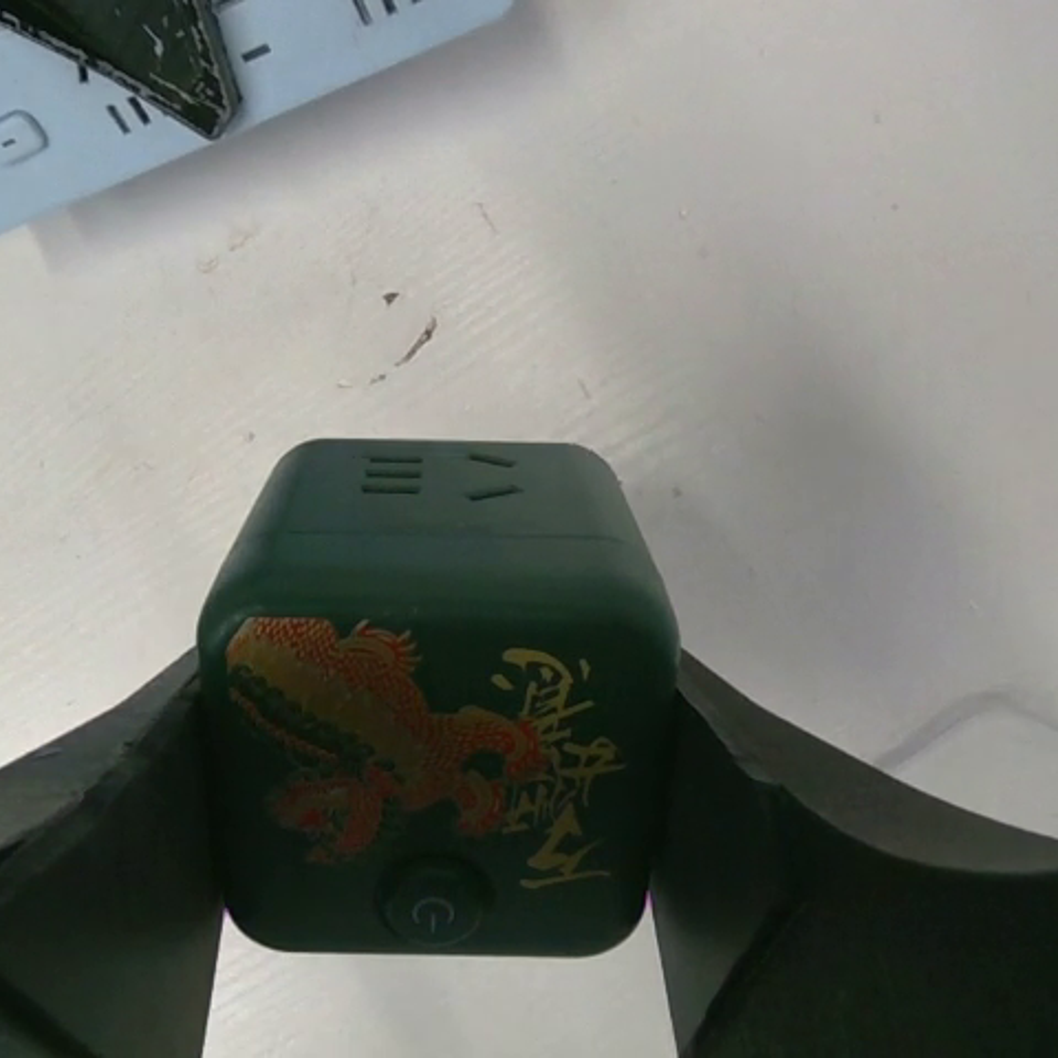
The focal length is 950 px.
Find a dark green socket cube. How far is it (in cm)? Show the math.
Location: (437, 554)
Edges: (202, 693), (676, 702)
Size in pixels = √((676 − 202)² + (702 − 693)²) = 474 px
Real size ≈ 5.3 cm
Distance = focal length × real size ÷ size in pixels = 950 × 5.3 ÷ 474 = 10.6 cm
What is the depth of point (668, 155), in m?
0.26
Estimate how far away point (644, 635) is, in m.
0.10
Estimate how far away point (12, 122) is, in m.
0.23
